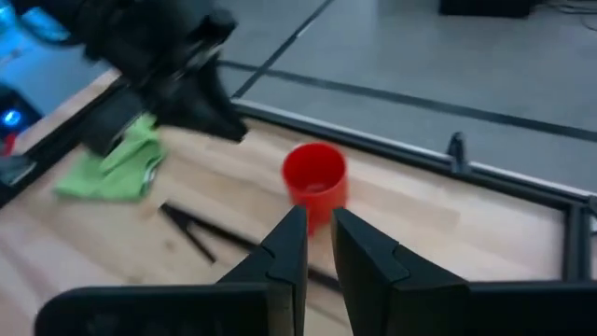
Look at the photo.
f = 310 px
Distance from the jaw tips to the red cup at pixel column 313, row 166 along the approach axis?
329 mm.
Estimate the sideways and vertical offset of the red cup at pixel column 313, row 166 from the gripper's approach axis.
Right by 14 mm and down by 102 mm.
